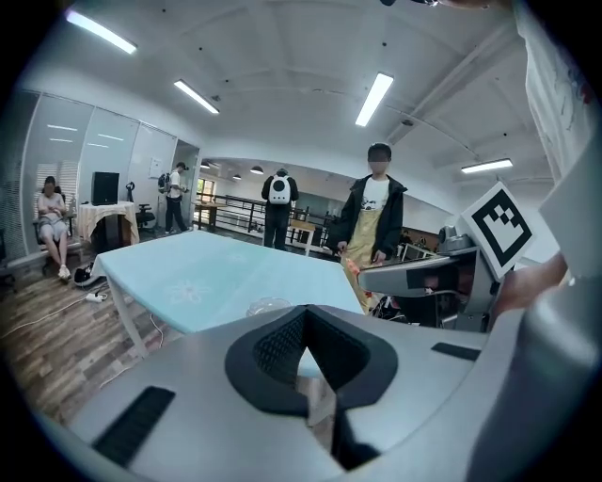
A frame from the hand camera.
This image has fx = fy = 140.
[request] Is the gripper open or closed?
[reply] The gripper looks partly open, with a gap between its jaws.
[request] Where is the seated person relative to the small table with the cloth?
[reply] The seated person is next to the small cloth-covered table, on its left.
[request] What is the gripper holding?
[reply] The gripper doesn't appear to be holding anything.
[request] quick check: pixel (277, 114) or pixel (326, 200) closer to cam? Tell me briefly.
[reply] Should be pixel (277, 114).
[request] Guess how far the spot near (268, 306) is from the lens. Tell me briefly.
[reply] 0.43 m from the camera.
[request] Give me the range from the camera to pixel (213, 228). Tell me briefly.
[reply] 3.25 m from the camera.
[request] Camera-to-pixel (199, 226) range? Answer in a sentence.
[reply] I'd estimate 3.08 m.
